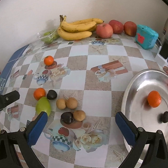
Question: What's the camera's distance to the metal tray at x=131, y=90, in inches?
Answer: about 6.1 inches

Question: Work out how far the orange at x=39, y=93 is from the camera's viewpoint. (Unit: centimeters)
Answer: about 18.6 centimeters

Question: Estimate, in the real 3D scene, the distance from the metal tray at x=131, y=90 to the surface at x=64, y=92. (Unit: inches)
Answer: about 6.5 inches

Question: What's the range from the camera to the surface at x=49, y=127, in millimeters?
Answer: about 165 millimeters

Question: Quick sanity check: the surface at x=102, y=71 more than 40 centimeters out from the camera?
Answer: no

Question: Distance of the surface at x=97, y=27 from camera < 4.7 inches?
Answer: no

